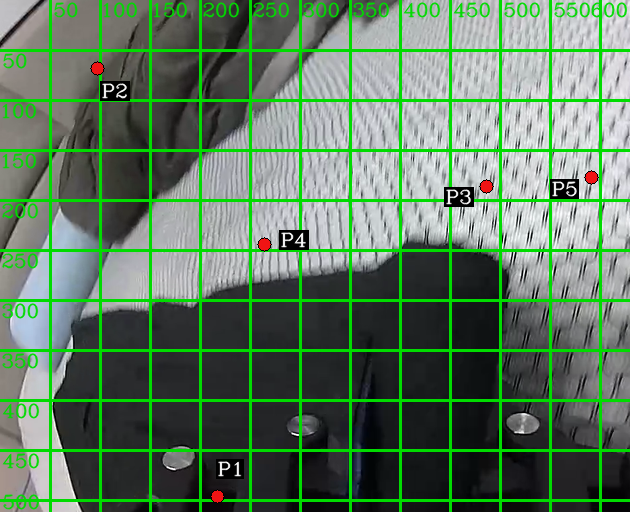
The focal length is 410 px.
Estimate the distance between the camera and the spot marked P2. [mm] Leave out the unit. 1274
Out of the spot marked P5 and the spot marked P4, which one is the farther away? spot marked P4
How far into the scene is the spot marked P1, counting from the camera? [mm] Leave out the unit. 70
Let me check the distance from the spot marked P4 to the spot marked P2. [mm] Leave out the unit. 1413
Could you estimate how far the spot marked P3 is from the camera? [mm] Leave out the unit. 184
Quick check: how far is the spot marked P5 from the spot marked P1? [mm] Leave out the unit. 171
